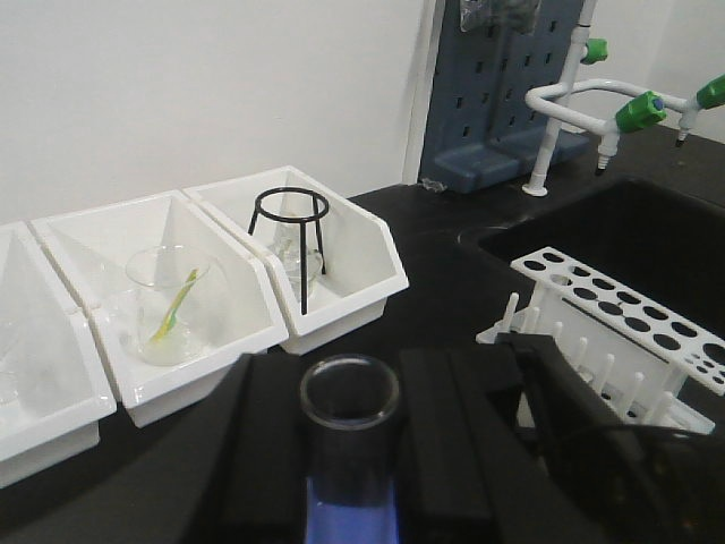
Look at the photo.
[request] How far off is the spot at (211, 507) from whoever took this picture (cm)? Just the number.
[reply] 7.1
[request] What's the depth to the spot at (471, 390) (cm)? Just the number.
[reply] 10.9
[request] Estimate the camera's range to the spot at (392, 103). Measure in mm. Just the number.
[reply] 902
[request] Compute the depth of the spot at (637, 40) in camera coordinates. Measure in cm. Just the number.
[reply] 135.5
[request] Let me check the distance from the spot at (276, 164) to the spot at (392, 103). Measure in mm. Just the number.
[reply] 228
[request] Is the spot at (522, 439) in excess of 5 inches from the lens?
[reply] yes
